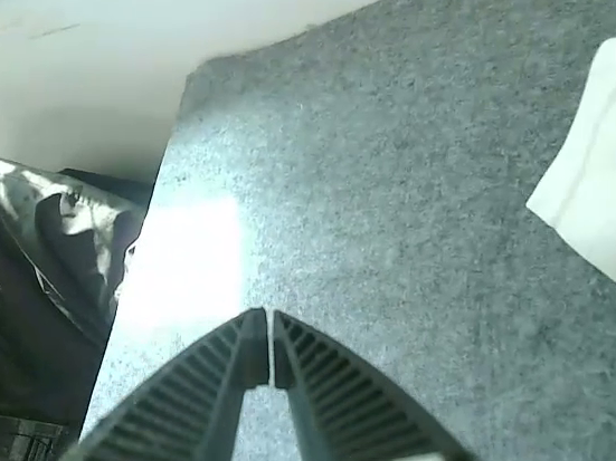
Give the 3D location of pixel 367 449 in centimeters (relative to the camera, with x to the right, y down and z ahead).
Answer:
(1.0, 3.7, 8.6)

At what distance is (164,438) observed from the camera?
86 mm

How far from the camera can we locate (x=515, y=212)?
330mm

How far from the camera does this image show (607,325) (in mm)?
284

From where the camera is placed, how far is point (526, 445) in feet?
0.892

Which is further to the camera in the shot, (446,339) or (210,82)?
(210,82)

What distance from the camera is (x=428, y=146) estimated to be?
375mm

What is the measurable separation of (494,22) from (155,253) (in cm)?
33.6

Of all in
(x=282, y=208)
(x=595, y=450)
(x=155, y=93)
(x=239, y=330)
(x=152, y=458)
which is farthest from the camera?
(x=155, y=93)

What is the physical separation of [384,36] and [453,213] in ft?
0.589

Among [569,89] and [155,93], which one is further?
[155,93]

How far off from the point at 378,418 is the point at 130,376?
1.190 feet

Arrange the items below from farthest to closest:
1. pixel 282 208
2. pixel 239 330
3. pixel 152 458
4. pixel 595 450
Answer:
1. pixel 282 208
2. pixel 595 450
3. pixel 239 330
4. pixel 152 458

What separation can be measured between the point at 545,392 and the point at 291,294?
173 mm

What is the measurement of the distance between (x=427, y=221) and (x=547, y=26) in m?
0.167

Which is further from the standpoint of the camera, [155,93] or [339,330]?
[155,93]

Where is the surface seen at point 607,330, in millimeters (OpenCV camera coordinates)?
(162, 54, 283)

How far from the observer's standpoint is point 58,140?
2.400 ft

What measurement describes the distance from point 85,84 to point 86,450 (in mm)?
621

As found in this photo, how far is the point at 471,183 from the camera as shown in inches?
13.76

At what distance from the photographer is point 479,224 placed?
0.336m

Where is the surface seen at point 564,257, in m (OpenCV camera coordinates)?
(0.151, 0.016, 0.308)

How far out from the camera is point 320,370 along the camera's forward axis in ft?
0.354
